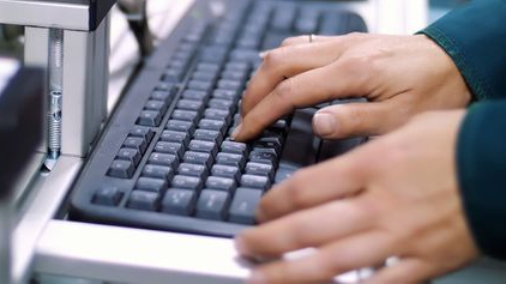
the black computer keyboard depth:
1.24 metres.
